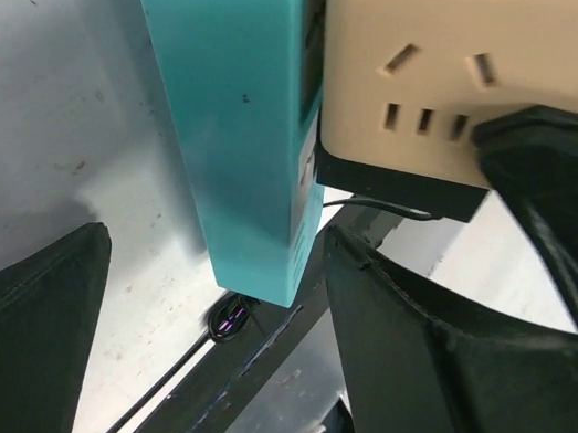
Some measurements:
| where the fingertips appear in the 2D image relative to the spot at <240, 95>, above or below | Below. |
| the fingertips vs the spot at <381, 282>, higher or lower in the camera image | Higher. |
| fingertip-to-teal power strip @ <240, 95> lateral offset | Right: 0.3 inches. |
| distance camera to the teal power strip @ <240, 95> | 4.1 inches. |
